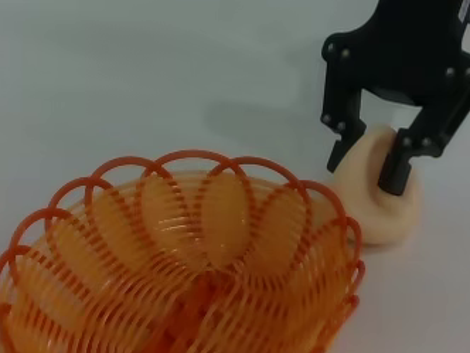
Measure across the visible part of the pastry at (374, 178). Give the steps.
True size: about 5.8 cm
Endpoints: (354, 146), (408, 234)
Size in the image = sqrt((408 - 354)^2 + (234 - 146)^2) = 103 px
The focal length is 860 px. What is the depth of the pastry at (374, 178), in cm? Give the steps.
Depth = focal length * true size / size in the image = 860 * 5.8 / 103 = 48.4 cm
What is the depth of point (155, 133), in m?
0.566
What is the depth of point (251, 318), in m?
0.377
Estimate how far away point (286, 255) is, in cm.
39.9
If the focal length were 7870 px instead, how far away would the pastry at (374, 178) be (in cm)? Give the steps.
Depth = focal length * true size / size in the image = 7870 * 5.8 / 103 = 443.2 cm
